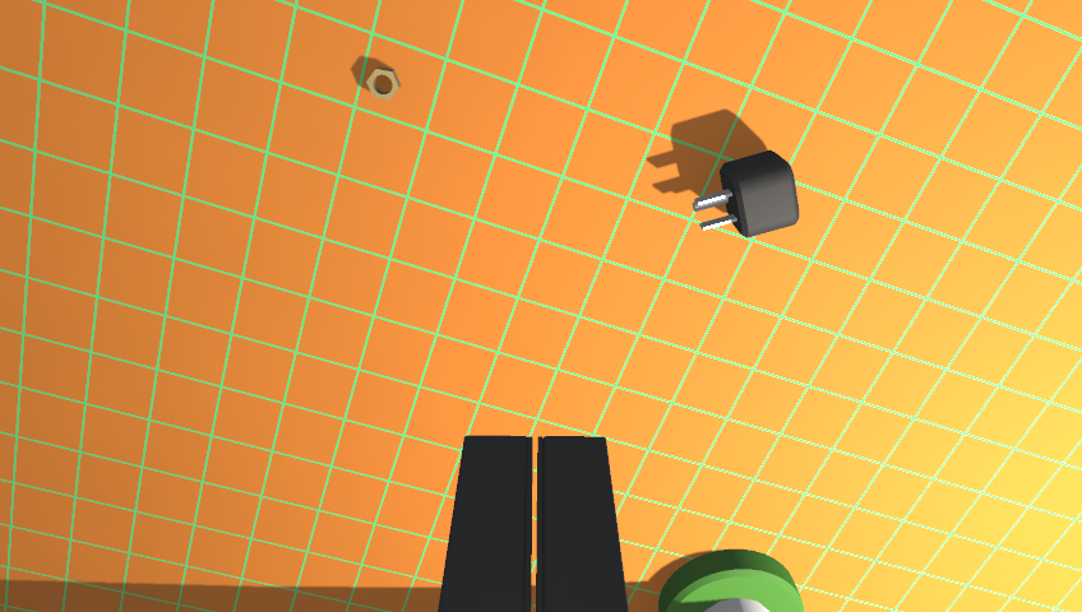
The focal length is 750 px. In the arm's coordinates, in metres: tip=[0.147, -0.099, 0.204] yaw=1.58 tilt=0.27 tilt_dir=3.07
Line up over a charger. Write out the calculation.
Charger: pixel (754, 195)
Spot straight below the gripper: (525, 116)
Offset right in the picture ≈ 0.103 m
Offset up in the picture ≈ -0.027 m
Picture right, in the arm's axes = (cos(yaw), sin(yaw)) = (cos(1.58), sin(1.58)) = (-0.009, 1.000)
Picture up, in the arm's axes = (-sin(yaw), cos(yaw)) = (-1.000, -0.009)
Move = offset right × picture right + offset up × picture up = 0.103 × (-0.009, 1.000) + (-0.027) × (-1.000, -0.009) = (0.026, 0.103) m
Goal = tip + move = (0.147, -0.099) + (0.026, 0.103) = (0.173, 0.004) m
Distance to move = √(0.026² + 0.103²) = 0.106 m
Already lined up (within 0.02 m)? 0.106 ≥ 0.02, so no
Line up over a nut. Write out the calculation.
Nut: pixel (377, 89)
Spot straight below the gripper: (525, 116)
Offset right in the picture ≈ -0.068 m
Offset up in the picture ≈ 0.013 m
Picture right, in the arm's axes = (cos(yaw), sin(yaw)) = (cos(1.58), sin(1.58)) = (-0.009, 1.000)
Picture up, in the arm's axes = (-sin(yaw), cos(yaw)) = (-1.000, -0.009)
Move = offset right × picture right + offset up × picture up = -0.068 × (-0.009, 1.000) + 0.013 × (-1.000, -0.009) = (-0.012, -0.068) m
Goal = tip + move = (0.147, -0.099) + (-0.012, -0.068) = (0.135, -0.167) m
Distance to move = √((-0.012)² + (-0.068)²) = 0.069 m
Already lined up (within 0.02 m)? 0.069 ≥ 0.02, so no
